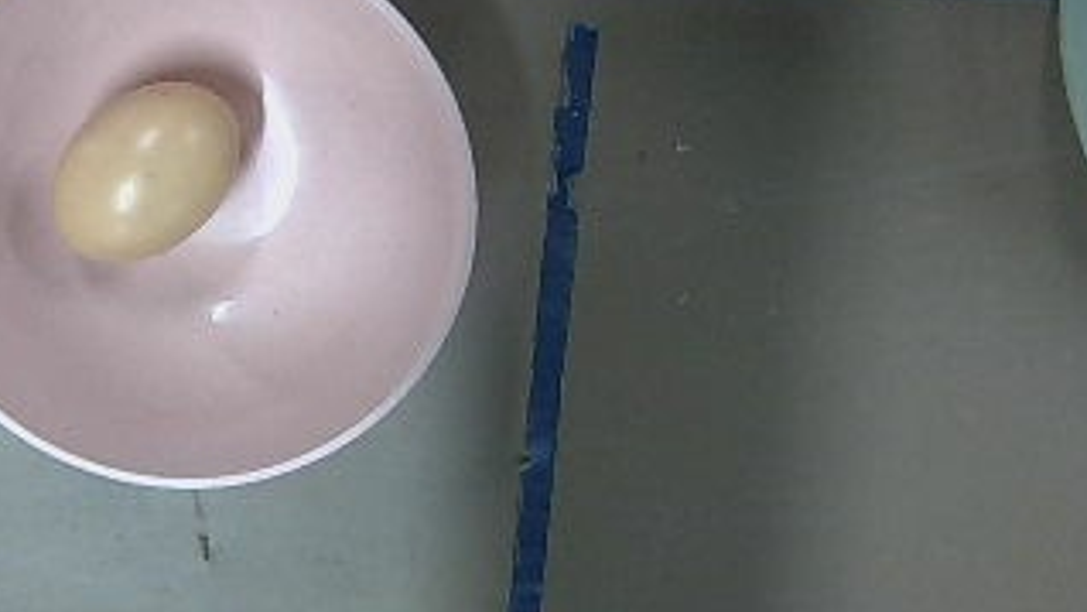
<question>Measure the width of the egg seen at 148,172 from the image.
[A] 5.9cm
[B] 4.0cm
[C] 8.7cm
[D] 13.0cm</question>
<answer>[A]</answer>
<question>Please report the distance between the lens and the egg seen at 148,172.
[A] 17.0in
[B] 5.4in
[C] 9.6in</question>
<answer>[A]</answer>
